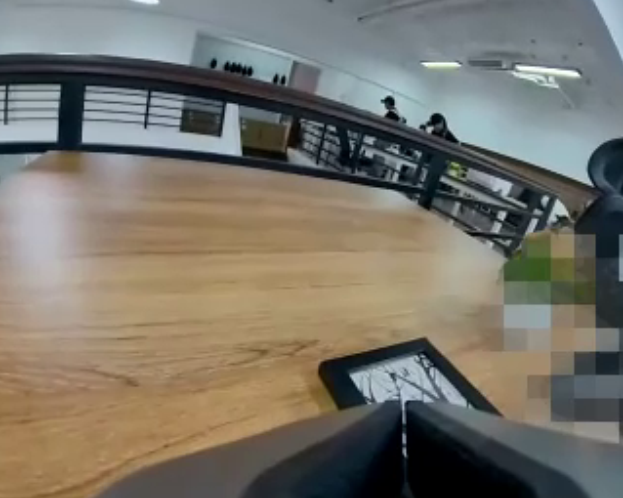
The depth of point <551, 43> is 2.945 meters.
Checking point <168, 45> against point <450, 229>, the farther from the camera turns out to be point <168, 45>.
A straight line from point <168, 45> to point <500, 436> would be 6.319 meters long.
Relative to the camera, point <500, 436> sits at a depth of 0.060 meters.
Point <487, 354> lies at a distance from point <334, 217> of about 0.380 meters.
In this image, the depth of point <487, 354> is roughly 0.264 meters.
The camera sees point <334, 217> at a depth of 0.571 meters.
